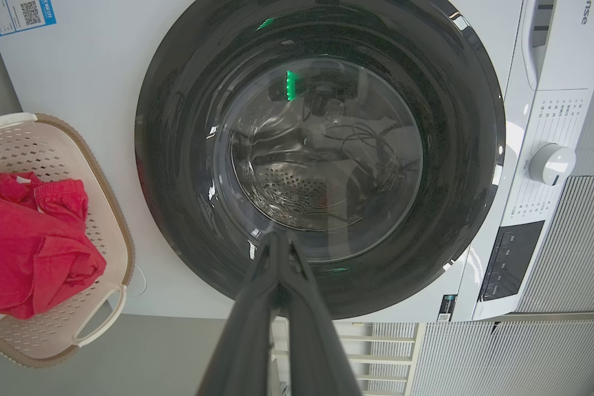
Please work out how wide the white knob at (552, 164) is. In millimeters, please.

50 mm.

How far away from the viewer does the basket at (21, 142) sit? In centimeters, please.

32 cm.

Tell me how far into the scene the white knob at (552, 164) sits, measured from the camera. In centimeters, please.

32 cm.

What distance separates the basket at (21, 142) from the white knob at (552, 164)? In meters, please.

0.66 m.

